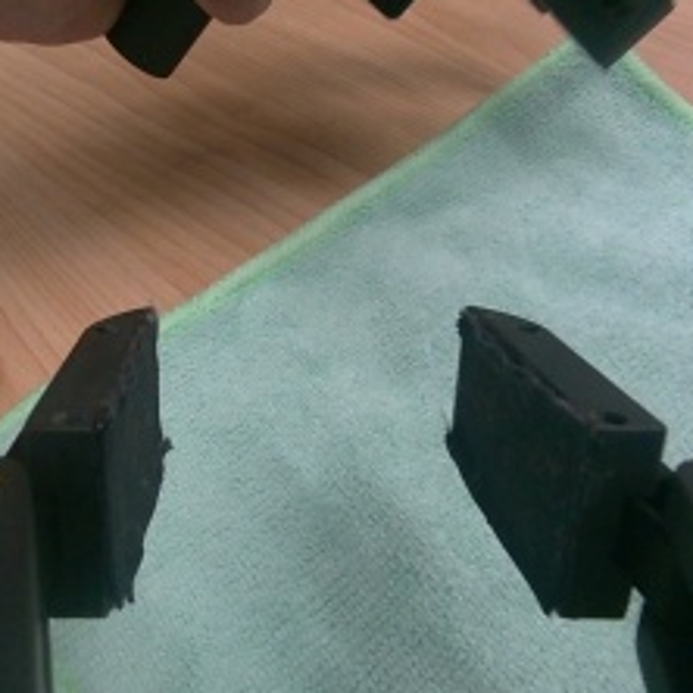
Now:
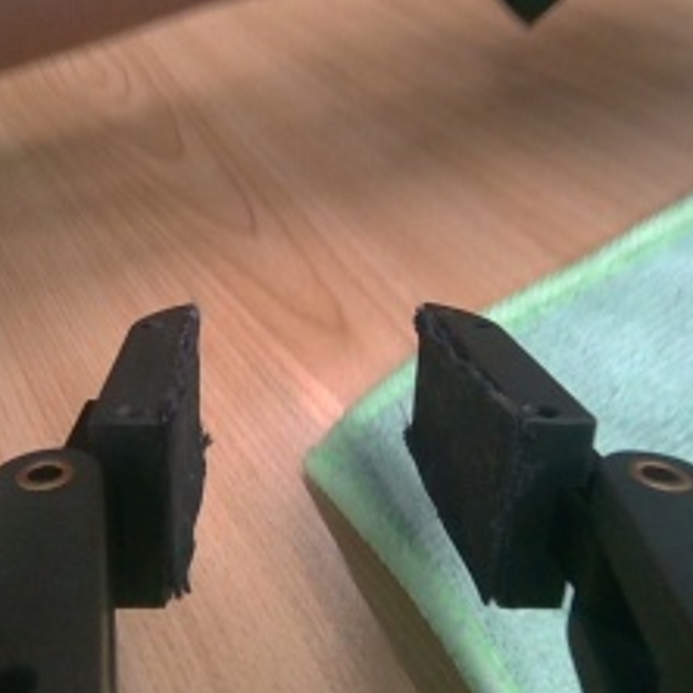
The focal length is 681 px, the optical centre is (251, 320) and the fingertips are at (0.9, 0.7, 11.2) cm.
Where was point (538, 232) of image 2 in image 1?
[179, 280]
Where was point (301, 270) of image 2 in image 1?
out of view
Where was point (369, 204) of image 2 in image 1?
[44, 267]
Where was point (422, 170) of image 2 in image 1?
[95, 234]
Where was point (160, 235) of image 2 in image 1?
out of view
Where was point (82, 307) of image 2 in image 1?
out of view
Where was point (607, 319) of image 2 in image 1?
[207, 346]
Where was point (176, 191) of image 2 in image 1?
out of view
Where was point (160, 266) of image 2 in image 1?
out of view
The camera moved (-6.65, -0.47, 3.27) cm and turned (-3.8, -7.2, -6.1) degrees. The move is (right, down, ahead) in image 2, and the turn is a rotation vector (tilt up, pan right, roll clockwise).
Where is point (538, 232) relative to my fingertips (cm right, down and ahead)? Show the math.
Match in image 1: (179, 280)
Lens distortion: small
Corrected for the turn = (179, 280) rotated by (3.8, 7.2, 6.1) degrees = (272, 232)
Parallax in x = 272 - 538 = -266 px
Pixels from centre = 272 - 251 = 21 px
Depth = (focal length × move right - pixels from centre × move ahead) / parallax = (681 × (-6.65) - 21 × 3.27) / (-266) = (-4528.65 - 68.67) / (-266) = -4597.32 / (-266) = 17.3 cm
Right of the camera = (x - centre x) × depth / focal length = (538 - 251) × 17.3 / 681 = 7.3 cm
Down from the camera = (y - centre y) × depth / focal length = (232 - 320) × 17.3 / 681 = -2.2 cm
From the fingertips = (right, down, depth) - fingertips = (7.3, -2.2, 17.3) - (0.9, 0.7, 11.2) = (6.4, -2.9, 6.1) cm
Between the fingers? no
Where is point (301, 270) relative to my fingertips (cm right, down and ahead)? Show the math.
Match in image 1: out of view, so can't triangulate
Depth ≈ 16.9 cm
Right of the camera = (x - centre x) × depth / focal length = (301 - 251) × 16.9 / 681 = 1.2 cm
Down from the camera = (y - centre y) × depth / focal length = (270 - 320) × 16.9 / 681 = -1.2 cm
From the fingertips = (right, down, depth) - fingertips = (1.2, -1.2, 16.9) - (0.9, 0.7, 11.2) = (0.3, -1.9, 5.7) cm
Between the fingers? no
